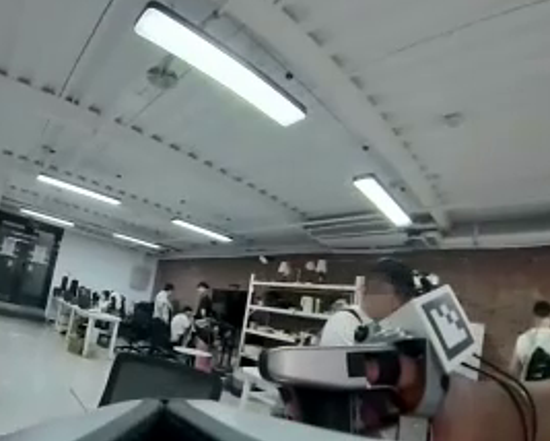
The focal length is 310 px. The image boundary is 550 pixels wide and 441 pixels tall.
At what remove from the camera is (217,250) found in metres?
5.22

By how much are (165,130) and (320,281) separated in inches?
123.24

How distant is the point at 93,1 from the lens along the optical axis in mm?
1518

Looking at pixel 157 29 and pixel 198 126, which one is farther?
pixel 198 126

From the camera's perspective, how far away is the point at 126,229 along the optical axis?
4.55 metres

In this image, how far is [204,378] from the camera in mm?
1150

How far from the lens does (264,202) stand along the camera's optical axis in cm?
446.7

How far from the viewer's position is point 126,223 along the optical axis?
14.995ft

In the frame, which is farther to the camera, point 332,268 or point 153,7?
point 332,268

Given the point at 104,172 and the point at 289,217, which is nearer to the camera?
the point at 104,172

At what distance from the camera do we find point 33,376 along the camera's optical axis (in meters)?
2.48

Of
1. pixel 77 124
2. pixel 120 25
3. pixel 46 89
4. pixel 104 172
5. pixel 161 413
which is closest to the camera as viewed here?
pixel 161 413

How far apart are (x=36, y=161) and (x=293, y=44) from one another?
156.59 inches

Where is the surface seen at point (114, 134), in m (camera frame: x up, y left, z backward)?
(0.916, 1.559, -2.817)

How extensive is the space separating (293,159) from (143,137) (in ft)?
5.32

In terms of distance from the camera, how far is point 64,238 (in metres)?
4.12

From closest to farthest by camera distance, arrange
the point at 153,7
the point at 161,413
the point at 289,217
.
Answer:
the point at 161,413
the point at 153,7
the point at 289,217

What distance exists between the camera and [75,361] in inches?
137.84

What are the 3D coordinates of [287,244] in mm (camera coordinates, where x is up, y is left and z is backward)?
(-378, -204, -5183)

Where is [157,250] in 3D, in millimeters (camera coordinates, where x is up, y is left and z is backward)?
(-505, 1972, -5046)

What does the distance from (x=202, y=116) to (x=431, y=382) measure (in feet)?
9.41

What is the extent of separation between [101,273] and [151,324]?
124.3 cm

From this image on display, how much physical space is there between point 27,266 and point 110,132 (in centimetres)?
294.0
